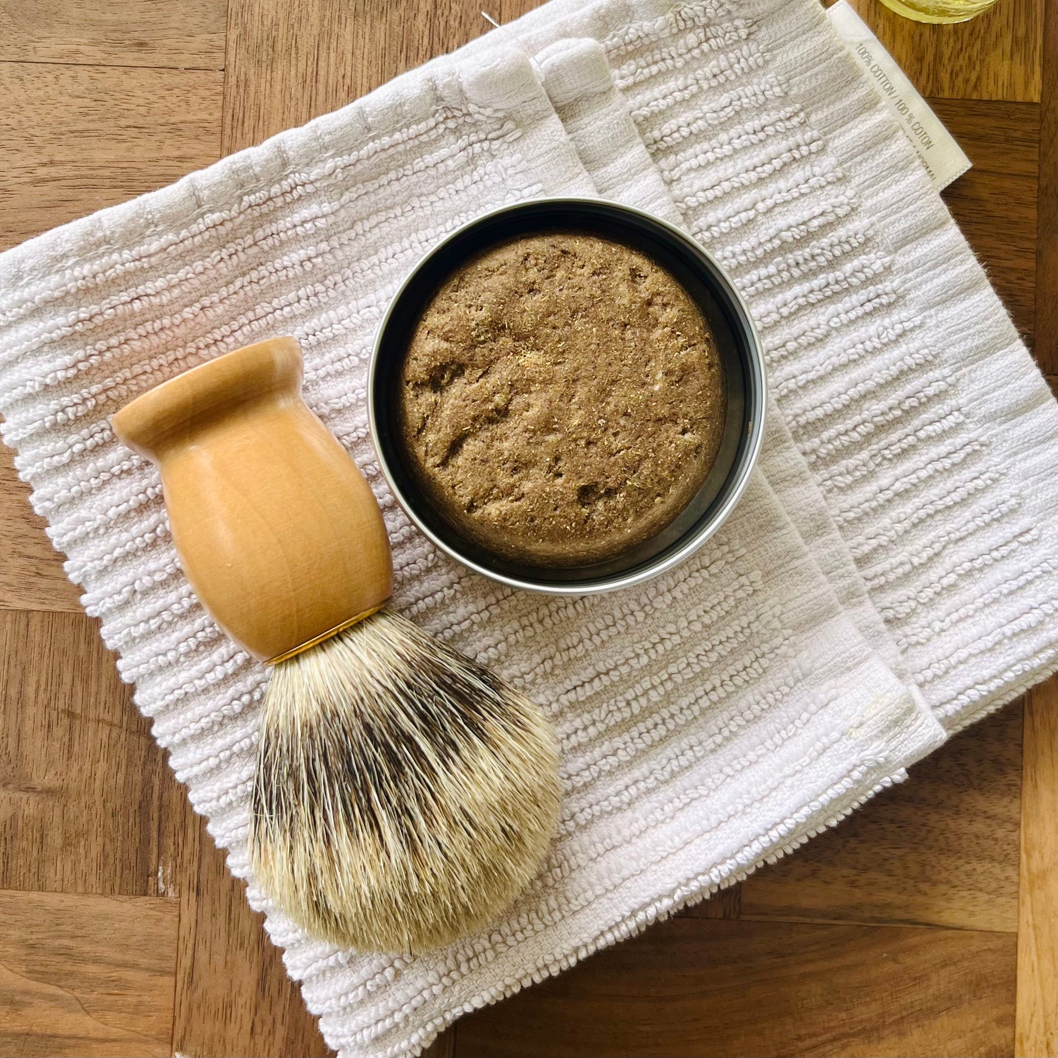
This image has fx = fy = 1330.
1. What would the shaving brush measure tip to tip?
approx. 10.7 cm
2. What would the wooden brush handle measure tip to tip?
approx. 5.1 cm
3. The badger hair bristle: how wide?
approx. 5.3 cm
